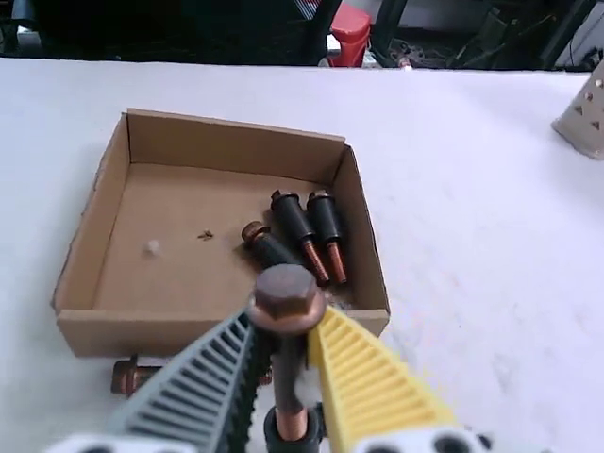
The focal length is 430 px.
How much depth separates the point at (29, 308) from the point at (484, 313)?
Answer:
About 4.6 centimeters
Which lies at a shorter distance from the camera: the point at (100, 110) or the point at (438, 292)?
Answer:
The point at (438, 292)
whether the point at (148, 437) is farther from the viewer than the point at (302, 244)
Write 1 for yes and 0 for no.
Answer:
0
